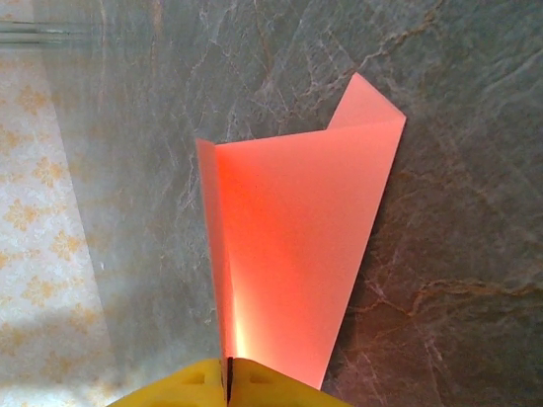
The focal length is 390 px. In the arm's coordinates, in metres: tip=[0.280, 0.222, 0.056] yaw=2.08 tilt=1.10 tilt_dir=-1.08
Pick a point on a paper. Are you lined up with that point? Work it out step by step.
Paper: at (296, 238)
Where the gripper would land if it went straight down: (358, 329)
Gap right in the picture ≈ -0.023 m
Gap up in the picture ≈ 0.021 m
Picture right, in the arm's axes = (cos(yaw), sin(yaw)) = (cos(2.08), sin(2.08)) = (-0.487, 0.873)
Picture up, in the arm's axes = (-sin(yaw), cos(yaw)) = (-0.873, -0.487)
Move = gap right × picture right + gap up × picture up = -0.023 × (-0.487, 0.873) + 0.021 × (-0.873, -0.487) = (-0.007, -0.030) m
New position = tip + move = (0.280, 0.222) + (-0.007, -0.030) = (0.273, 0.192) m
Distance to move = √((-0.007)² + (-0.030)²) = 0.031 m
Lined up (within 0.02 m)? 0.031 ≥ 0.02, so no
